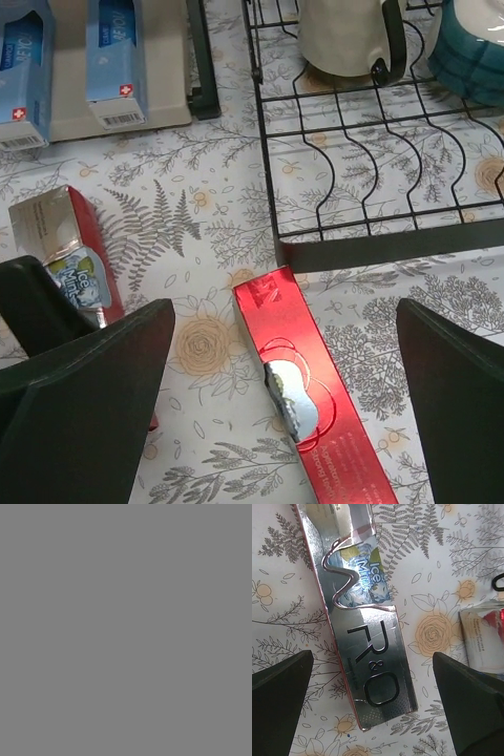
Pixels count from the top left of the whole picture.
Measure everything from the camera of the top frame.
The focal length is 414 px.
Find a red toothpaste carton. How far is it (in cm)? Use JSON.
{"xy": [303, 356], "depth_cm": 25.0}
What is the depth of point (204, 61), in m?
0.343
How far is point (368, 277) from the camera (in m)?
0.318
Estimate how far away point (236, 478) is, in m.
0.268
